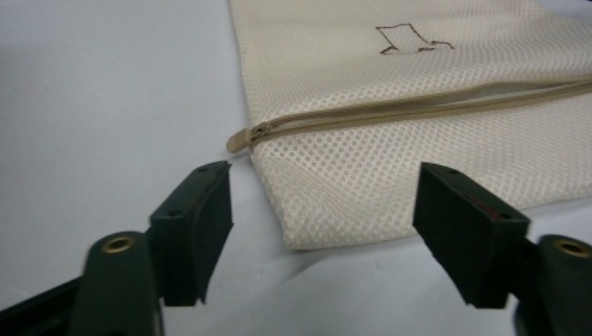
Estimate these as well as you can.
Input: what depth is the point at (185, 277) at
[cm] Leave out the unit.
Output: 6.9
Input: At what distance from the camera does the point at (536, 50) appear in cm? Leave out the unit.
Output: 22.5
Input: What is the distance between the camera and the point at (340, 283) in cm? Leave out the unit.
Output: 12.8
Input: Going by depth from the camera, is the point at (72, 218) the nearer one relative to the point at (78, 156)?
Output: yes
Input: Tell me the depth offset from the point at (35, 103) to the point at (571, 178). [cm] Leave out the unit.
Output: -3.3
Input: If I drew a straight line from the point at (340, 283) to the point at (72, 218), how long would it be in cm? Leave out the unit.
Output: 12.8
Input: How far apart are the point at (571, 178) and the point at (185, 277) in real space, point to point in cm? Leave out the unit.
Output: 19.9
